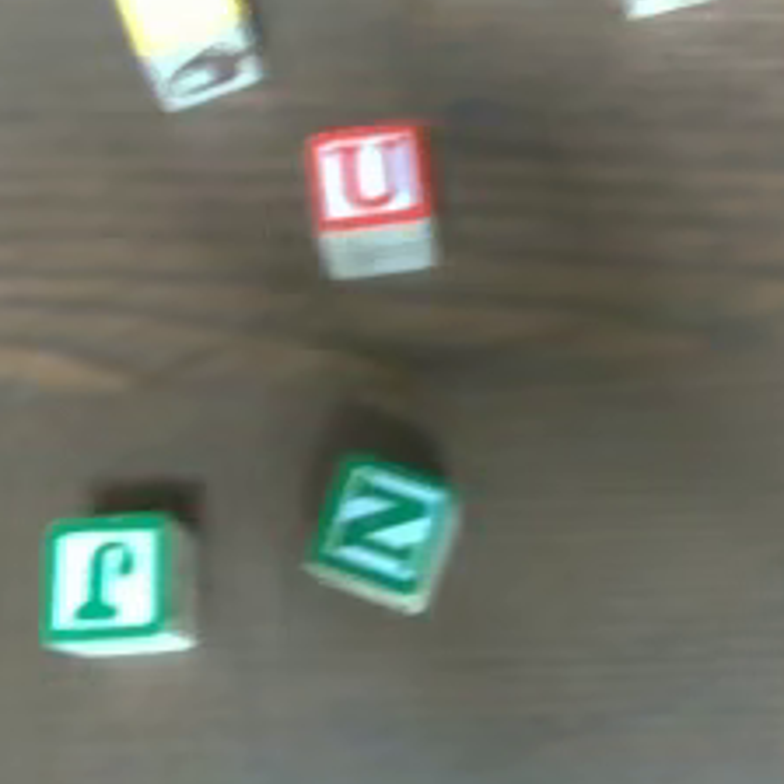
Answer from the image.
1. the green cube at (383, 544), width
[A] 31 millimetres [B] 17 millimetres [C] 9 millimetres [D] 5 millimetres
A
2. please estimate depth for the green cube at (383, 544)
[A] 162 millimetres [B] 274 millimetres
B
